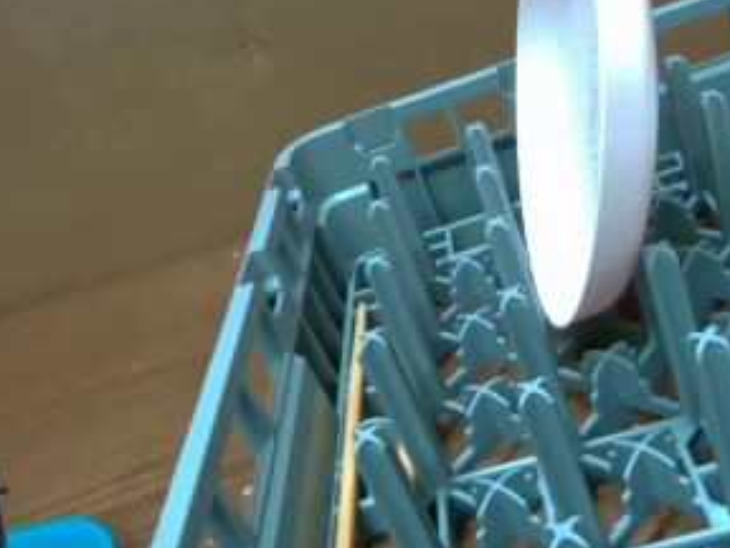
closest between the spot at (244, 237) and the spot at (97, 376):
the spot at (97, 376)
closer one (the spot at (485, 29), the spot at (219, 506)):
the spot at (219, 506)
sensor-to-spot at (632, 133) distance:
25.1 cm
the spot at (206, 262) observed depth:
64.9 cm
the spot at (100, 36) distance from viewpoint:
58.7 cm
